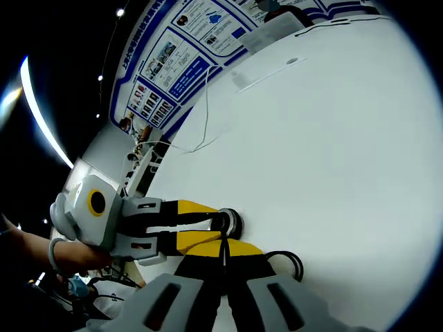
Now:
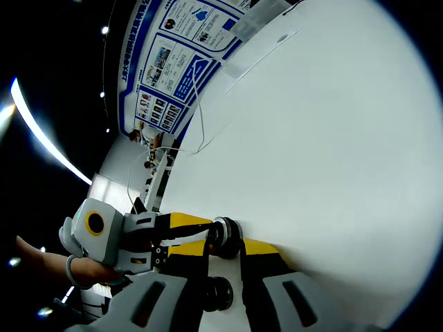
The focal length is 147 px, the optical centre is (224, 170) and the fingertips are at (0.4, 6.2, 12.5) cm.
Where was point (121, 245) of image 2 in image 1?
[118, 229]
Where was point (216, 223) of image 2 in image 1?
[222, 213]
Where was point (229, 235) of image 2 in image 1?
[234, 225]
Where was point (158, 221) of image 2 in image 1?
[164, 207]
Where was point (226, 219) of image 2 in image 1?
[232, 211]
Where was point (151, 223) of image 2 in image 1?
[155, 208]
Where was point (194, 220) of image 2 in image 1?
[202, 209]
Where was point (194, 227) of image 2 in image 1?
[201, 214]
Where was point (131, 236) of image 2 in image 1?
[131, 220]
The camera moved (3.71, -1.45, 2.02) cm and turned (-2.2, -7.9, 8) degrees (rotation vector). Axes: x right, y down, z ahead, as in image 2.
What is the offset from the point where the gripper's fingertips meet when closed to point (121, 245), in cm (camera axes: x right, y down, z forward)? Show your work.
In image 1: (118, 229)
Lens distortion: too large to triangulate
Depth by eye ≈ 13.5 cm
Right of the camera ≈ -13.1 cm
Down from the camera ≈ 9.5 cm
From the fingertips = (right, down, depth) − fingertips = (-13.1, 9.5, 13.5) − (0.4, 6.2, 12.5) = (-13.5, 3.3, 1.0) cm
Between the fingers? no
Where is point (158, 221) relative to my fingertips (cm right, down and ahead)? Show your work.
In image 1: (164, 207)
Lens distortion: too large to triangulate
Depth by eye ≈ 14.6 cm
Right of the camera ≈ -7.3 cm
Down from the camera ≈ 5.7 cm
From the fingertips = (right, down, depth) − fingertips = (-7.3, 5.7, 14.6) − (0.4, 6.2, 12.5) = (-7.7, -0.5, 2.1) cm
Between the fingers? no
